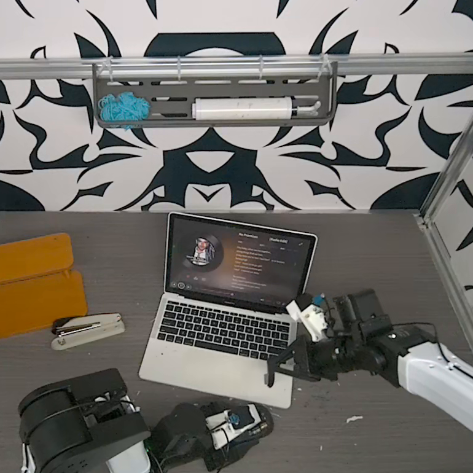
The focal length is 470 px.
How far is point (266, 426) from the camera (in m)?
0.852
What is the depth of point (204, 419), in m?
0.718
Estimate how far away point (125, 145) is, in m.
1.109
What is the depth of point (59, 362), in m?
0.958
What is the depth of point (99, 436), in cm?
50.2
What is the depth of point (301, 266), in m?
0.950
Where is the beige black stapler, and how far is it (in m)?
(69, 331), 0.977 m
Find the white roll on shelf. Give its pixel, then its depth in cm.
(204, 108), 90.7 cm
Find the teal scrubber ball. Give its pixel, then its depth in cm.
(125, 108), 92.0 cm
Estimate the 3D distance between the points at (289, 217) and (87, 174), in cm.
53.8
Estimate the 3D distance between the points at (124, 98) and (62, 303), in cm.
46.1
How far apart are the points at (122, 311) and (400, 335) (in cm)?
57.2
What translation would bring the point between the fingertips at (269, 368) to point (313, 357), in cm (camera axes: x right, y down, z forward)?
5.8, -3.5, -7.6
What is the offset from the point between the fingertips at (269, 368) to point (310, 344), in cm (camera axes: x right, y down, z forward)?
5.4, -5.5, -6.9
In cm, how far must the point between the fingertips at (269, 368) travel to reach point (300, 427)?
14.5
